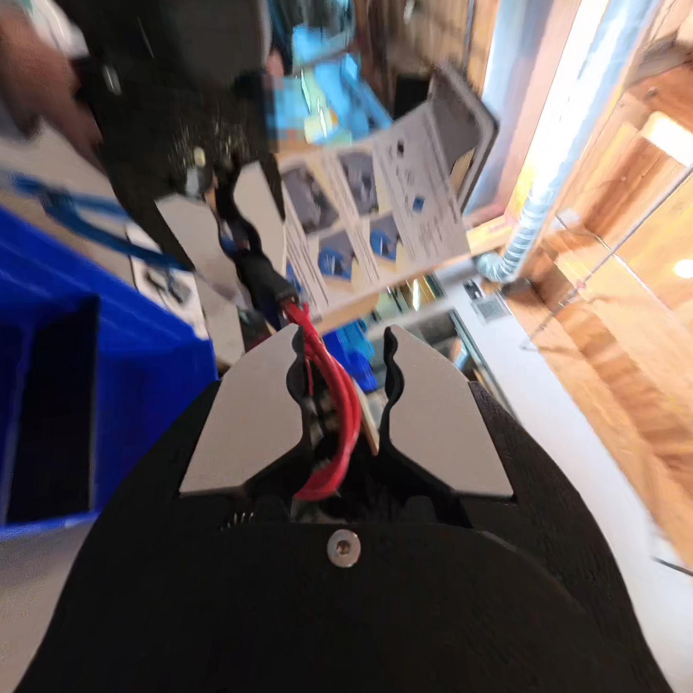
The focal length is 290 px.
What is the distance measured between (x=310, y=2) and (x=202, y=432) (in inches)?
270.81

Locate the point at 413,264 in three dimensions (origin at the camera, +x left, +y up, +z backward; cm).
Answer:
(-14.3, 17.6, -62.6)

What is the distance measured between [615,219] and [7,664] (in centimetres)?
371.6

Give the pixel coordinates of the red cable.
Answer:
(339, 397)

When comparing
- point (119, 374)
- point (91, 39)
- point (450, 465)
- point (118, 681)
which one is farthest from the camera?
point (119, 374)

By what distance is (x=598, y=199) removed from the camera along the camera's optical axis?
2.614m

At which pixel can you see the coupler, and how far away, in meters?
[262,273], 0.197 meters

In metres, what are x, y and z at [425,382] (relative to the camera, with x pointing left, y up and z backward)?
(-0.025, -0.012, -0.093)

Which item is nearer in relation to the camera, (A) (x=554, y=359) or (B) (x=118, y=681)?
(B) (x=118, y=681)

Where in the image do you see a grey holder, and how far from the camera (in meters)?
[465,123], 0.528 meters

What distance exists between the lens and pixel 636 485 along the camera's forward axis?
3.015m

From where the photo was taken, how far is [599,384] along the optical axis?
3.388 metres

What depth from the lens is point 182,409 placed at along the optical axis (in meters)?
0.375

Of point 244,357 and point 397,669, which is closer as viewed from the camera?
point 397,669

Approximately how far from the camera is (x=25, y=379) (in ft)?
0.863

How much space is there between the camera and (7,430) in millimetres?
241

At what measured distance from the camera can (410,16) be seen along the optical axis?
4.112m

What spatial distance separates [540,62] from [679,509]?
162.07 inches

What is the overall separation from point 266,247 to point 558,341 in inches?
173.50

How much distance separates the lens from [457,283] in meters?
4.310
